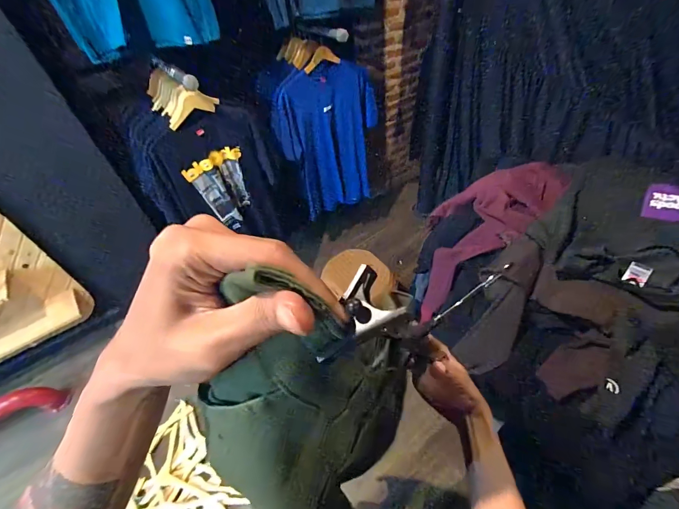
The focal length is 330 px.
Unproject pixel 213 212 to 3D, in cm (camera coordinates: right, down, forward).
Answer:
(-52.7, -17.4, 141.4)

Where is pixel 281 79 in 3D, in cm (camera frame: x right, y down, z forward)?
(-24.2, -73.2, 141.4)

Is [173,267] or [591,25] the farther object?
[591,25]

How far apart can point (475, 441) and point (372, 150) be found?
2.11 m

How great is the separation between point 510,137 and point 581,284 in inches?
40.48

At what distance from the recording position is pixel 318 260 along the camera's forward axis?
2.12 metres

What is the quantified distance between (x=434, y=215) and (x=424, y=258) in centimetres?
14.9

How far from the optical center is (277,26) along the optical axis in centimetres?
121.8

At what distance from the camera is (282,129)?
153.0cm

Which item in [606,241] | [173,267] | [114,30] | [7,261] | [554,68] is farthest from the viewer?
[7,261]

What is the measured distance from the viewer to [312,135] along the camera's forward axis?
1.64 metres

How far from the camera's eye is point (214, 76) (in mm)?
1224

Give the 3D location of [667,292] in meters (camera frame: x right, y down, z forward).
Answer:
(0.607, 0.070, 0.587)

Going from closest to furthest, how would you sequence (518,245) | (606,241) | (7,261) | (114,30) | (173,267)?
1. (173,267)
2. (606,241)
3. (518,245)
4. (114,30)
5. (7,261)

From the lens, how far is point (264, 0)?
117.3cm

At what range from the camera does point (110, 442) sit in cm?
21.3

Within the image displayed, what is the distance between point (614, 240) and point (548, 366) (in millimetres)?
324

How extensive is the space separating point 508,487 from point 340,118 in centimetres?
162.6

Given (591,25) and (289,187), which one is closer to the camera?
(591,25)

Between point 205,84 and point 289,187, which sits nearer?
point 205,84

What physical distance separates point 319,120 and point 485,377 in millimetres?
1331

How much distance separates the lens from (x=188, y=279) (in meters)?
0.15

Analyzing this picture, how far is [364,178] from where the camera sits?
1997 millimetres
